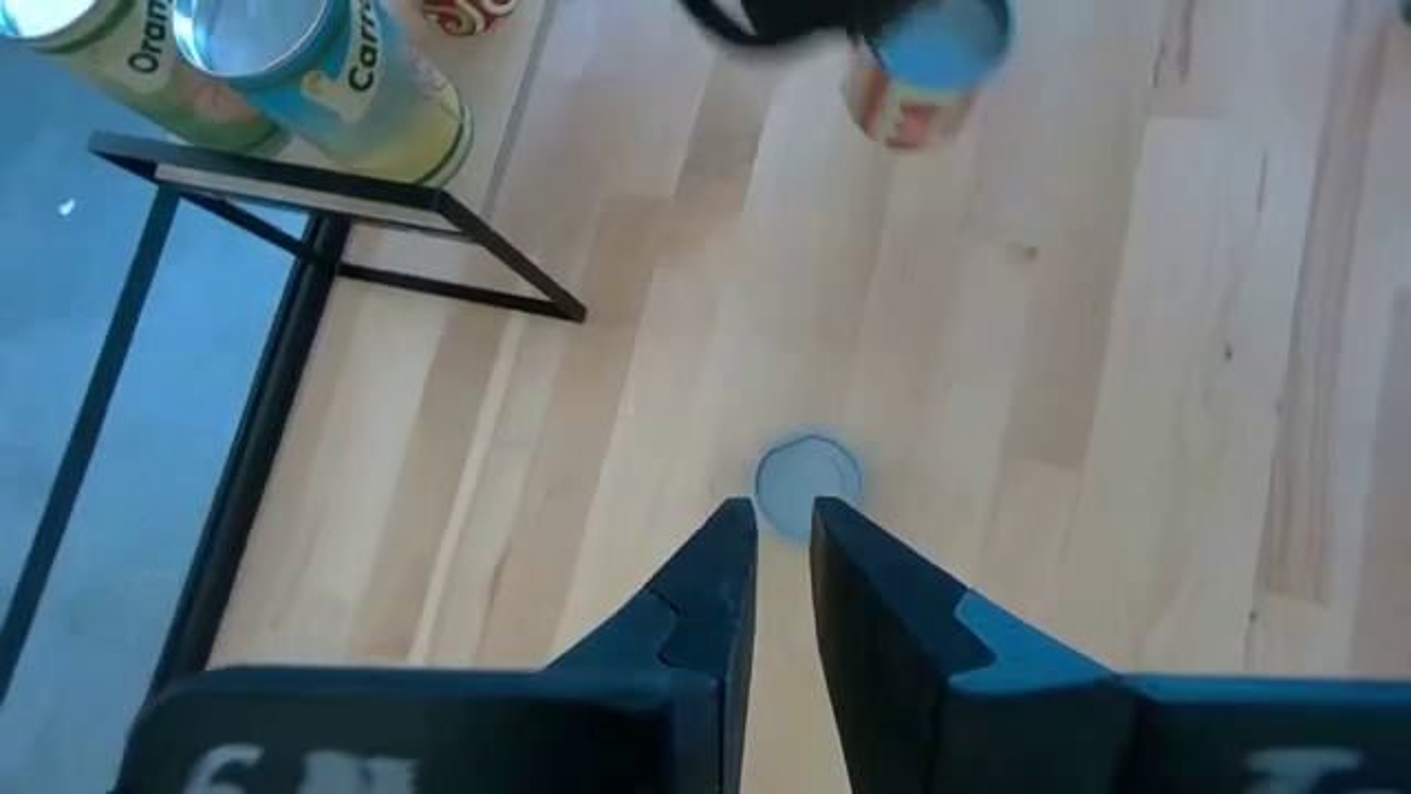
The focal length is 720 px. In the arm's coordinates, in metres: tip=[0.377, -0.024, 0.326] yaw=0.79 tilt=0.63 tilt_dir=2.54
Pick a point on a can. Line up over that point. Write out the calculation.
Can: pixel (104, 36)
Spot straight below the gripper: (805, 585)
Error right in the picture ≈ -0.268 m
Error up in the picture ≈ 0.210 m
Picture right, in the arm's axes = (cos(yaw), sin(yaw)) = (cos(0.79), sin(0.79)) = (0.704, 0.710)
Picture up, in the arm's axes = (-sin(yaw), cos(yaw)) = (-0.710, 0.704)
Move = error right * picture right + error up * picture up = -0.268 * (0.704, 0.710) + 0.210 * (-0.710, 0.704) = (-0.338, -0.042) m
Goal = tip + move = (0.377, -0.024) + (-0.338, -0.042) = (0.039, -0.066) m
Distance to move = sqrt((-0.338)^2 + (-0.042)^2) = 0.341 m
Already lined up (within 0.02 m)? 0.341 >= 0.02, so no
